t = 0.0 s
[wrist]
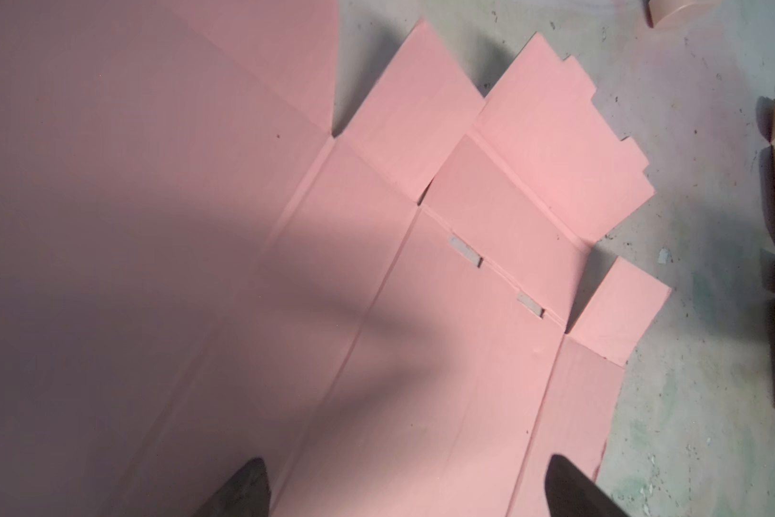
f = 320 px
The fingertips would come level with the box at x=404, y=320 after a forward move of 2 in.
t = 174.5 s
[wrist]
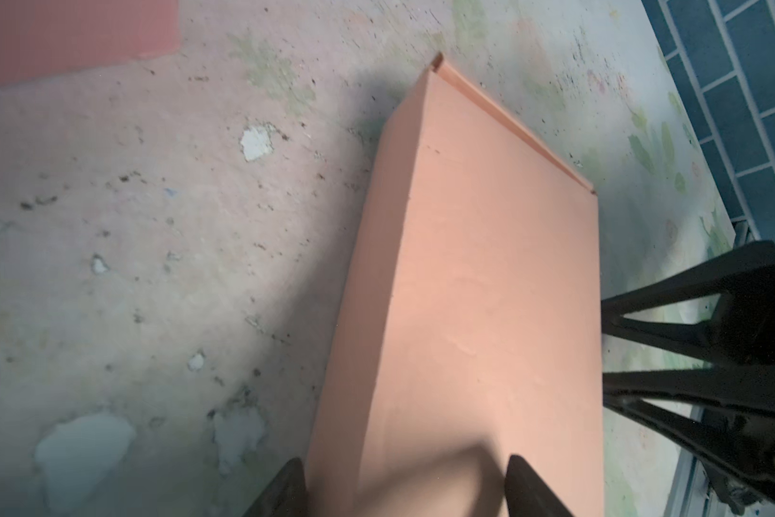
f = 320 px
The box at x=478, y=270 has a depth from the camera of 4 in.
